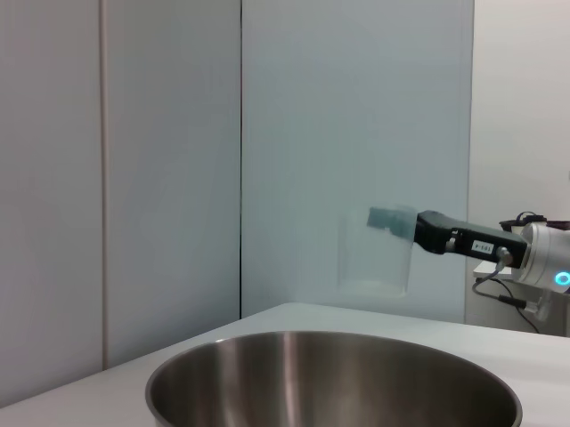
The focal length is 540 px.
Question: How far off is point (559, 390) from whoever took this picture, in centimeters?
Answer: 54.6 centimeters

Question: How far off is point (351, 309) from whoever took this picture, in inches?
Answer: 35.4 inches

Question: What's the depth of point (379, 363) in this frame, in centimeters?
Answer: 40.3 centimeters

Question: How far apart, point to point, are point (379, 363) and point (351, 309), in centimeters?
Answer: 50.2 centimeters

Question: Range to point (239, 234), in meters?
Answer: 0.974 meters

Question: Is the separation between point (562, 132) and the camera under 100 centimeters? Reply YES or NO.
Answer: NO

